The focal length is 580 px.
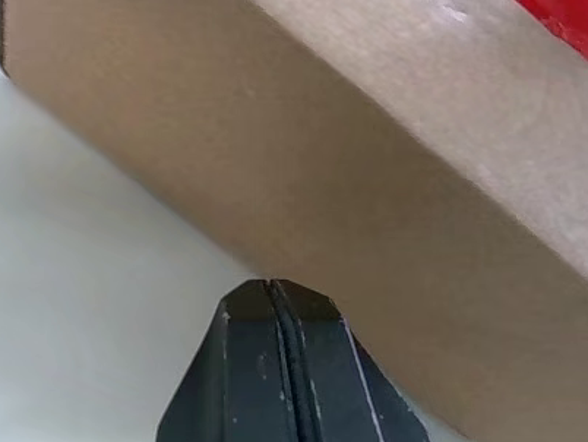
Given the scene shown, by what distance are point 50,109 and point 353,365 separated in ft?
0.28

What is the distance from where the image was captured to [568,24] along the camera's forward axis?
104 mm

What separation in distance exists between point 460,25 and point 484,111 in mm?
14

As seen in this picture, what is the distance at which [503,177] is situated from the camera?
3.22 inches

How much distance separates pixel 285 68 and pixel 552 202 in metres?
0.04

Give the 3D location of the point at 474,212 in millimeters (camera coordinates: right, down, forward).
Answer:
(25, -1, 83)

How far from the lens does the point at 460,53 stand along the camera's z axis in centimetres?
8.7

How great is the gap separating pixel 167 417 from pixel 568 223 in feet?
0.20

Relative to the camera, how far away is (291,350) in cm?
6.9

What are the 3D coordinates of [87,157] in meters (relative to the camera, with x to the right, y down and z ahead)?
(-0.044, -0.014, 0.120)

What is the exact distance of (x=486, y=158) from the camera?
0.08 metres

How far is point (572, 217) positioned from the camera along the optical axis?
8.5 cm

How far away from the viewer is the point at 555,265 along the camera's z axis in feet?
0.27

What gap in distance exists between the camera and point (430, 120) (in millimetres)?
79

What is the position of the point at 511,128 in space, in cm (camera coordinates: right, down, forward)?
(3.1, -1.3, 8.7)

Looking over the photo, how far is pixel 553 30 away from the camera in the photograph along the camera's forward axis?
0.10m

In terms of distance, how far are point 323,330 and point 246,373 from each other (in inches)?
0.48
